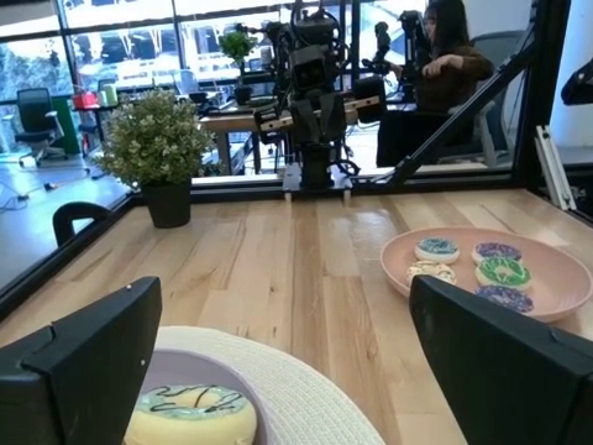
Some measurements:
The approach-axis offset between the TCP and the pink plate at (561, 291) is 24.0 cm.
Measured from the fingertips, the green mini donut at (500, 271) is 38.0 cm away.
The lateral shift required before the jaws line up with the pink plate at (561, 291) is 28.5 cm right.
